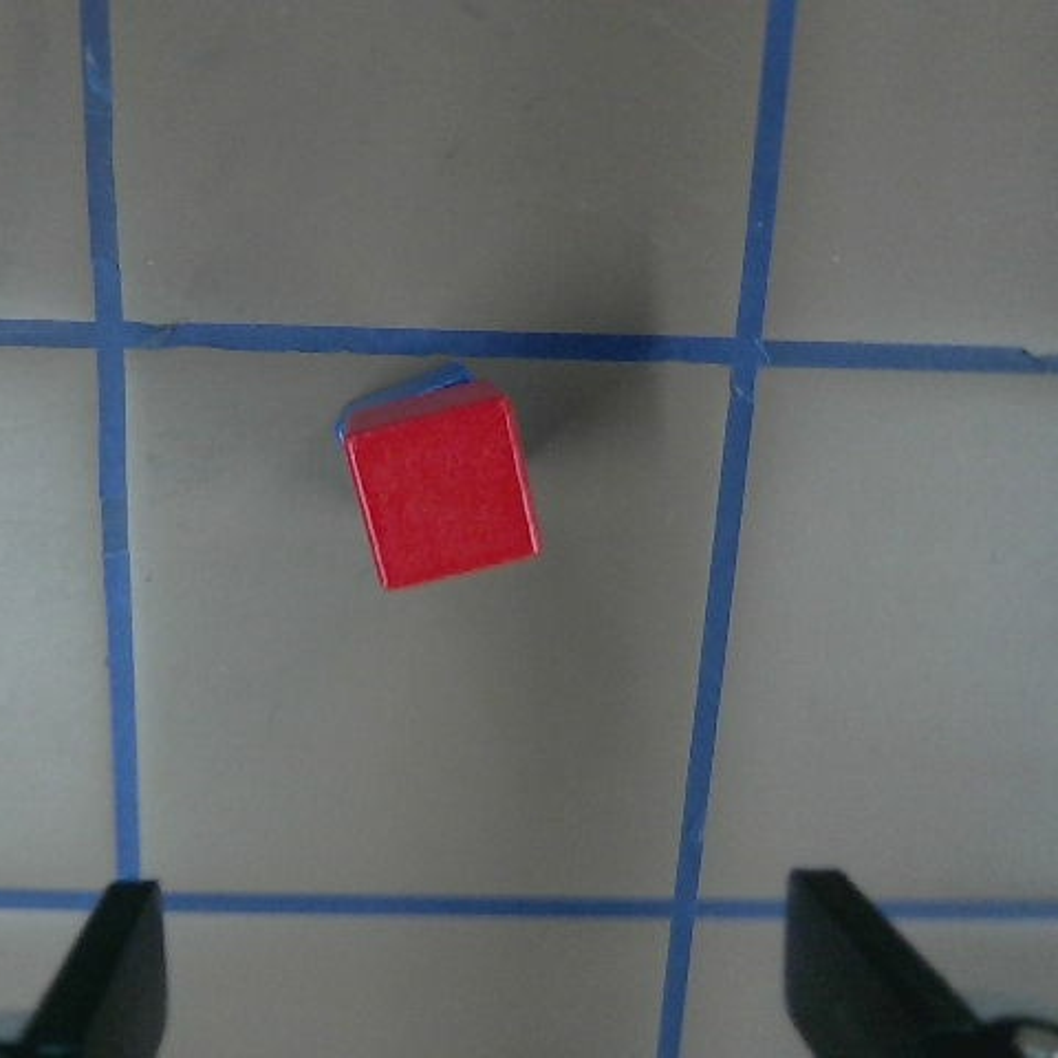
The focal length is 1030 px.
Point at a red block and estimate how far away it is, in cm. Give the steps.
Pixel: (435, 457)
Edge pixels: (421, 397), (464, 572)
Apparent span = √((464 − 421)² + (572 − 397)²) = 180 px
Physical span ≈ 5.8 cm
Distance = focal length × physical span ÷ apparent span = 1030 × 5.8 ÷ 180 = 33.2 cm
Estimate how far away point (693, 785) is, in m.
0.43
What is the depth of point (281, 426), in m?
0.39
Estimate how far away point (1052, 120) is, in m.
0.36
